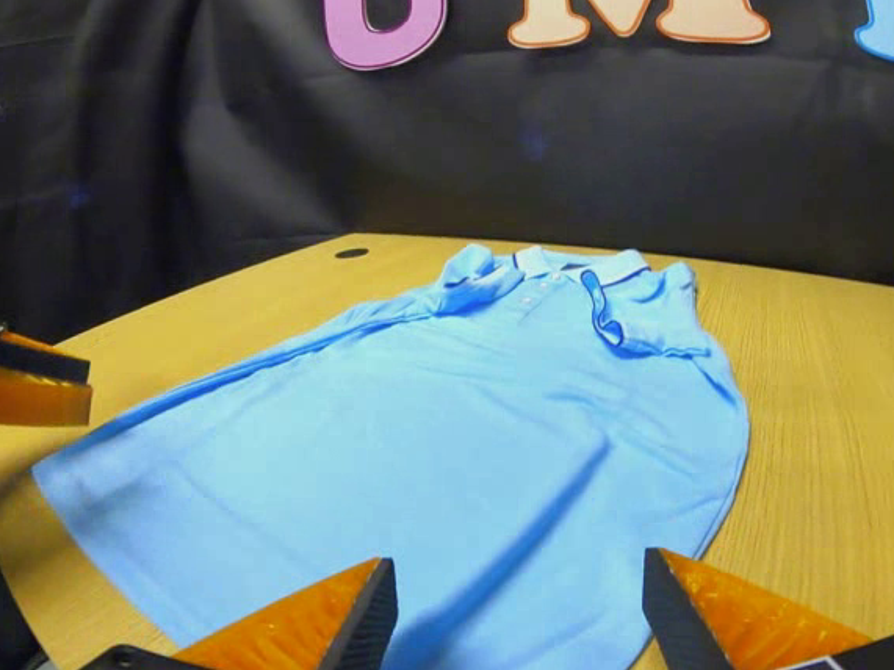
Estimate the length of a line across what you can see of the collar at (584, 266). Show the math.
True span ≈ 15.7 cm
Edge pixels: (515, 264), (647, 268)
Span in pixels = √((647 - 515)² + (268 - 264)²) = 132 px
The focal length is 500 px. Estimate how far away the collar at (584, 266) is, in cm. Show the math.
Depth = focal length · true span / span in pixels = 500 · 15.7 / 132 = 59.5 cm
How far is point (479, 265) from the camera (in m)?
0.549
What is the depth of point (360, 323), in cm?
44.8
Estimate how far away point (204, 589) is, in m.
0.180
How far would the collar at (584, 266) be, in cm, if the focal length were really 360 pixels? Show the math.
Depth = focal length · true span / span in pixels = 360 · 15.7 / 132 = 42.8 cm
